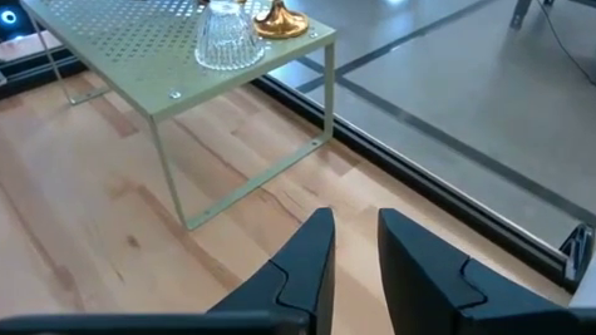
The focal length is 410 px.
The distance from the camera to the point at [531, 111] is 198.0 cm.
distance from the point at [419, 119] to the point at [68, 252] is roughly 174.8 cm
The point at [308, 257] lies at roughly 7.7 cm from the camera.
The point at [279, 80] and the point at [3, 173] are 37.5 cm apart.
